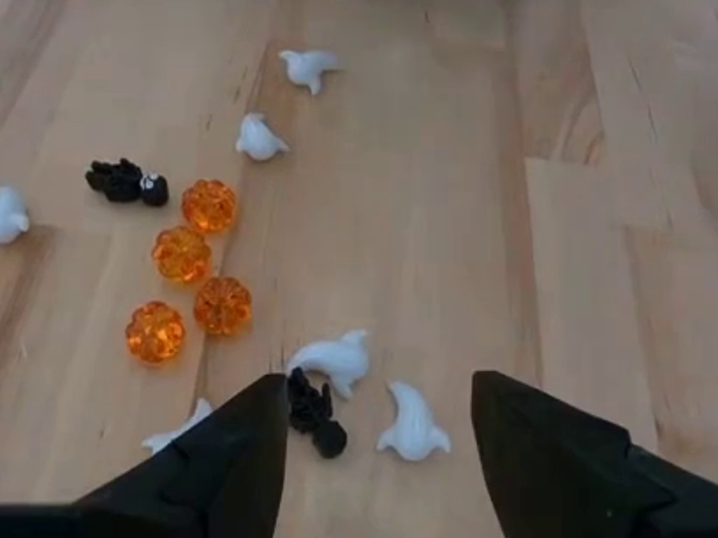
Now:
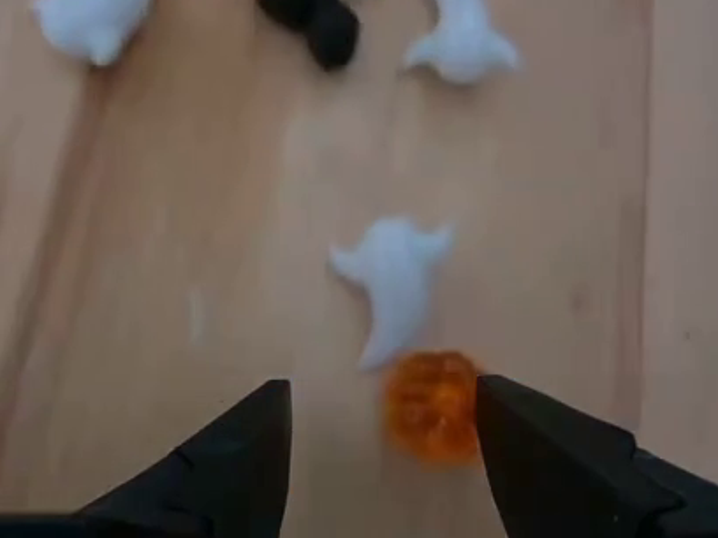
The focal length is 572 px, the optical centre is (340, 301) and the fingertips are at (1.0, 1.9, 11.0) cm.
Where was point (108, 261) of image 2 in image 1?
out of view
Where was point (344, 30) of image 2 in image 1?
[337, 438]
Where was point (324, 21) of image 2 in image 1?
[324, 432]
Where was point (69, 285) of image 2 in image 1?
out of view
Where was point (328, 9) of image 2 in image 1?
[325, 424]
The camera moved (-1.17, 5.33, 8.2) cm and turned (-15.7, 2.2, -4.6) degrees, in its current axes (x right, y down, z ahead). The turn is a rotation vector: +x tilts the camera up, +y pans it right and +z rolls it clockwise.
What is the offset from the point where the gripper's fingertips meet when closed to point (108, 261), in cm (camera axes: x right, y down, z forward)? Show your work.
Match in image 1: out of view, so can't triangulate
Depth by eye: about 11.9 cm
Right of the camera = (x - centre x) * depth / focal length = (108 - 340) * 11.9 / 572 = -4.8 cm
Down from the camera = (y - centre y) * depth / focal length = (261 - 301) * 11.9 / 572 = -0.8 cm
Offset = (right, down, depth) - fingertips = (-4.8, -0.8, 11.9) - (1.0, 1.9, 11.0) = (-5.8, -2.7, 0.9) cm
If I closed now, would that point be between the fingertips? no
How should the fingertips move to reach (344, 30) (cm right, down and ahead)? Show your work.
Match in image 1: (337, 438)
Lens distortion: small
Corrected for the turn = (337, 438) rotated by (15.7, -2.2, 4.6) degrees = (311, 277)
Shift in y = 277 - 30 = 247 px
Pixels from centre = 277 - 301 = -24 px
Depth = (focal length * move down - pixels from centre * move ahead) / shift = (572 * 5.33 - (-24) * 8.2) / 247 = (3048.76 - (-196.8)) / 247 = 3245.56 / 247 = 13.1 cm
Right of the camera = (x - centre x) * depth / focal length = (344 - 340) * 13.1 / 572 = 0.1 cm
Down from the camera = (y - centre y) * depth / focal length = (30 - 301) * 13.1 / 572 = -6.2 cm
Offset = (right, down, depth) - fingertips = (0.1, -6.2, 13.1) - (1.0, 1.9, 11.0) = (-0.9, -8.1, 2.1) cm
If I closed now, would that point be between the fingertips? no
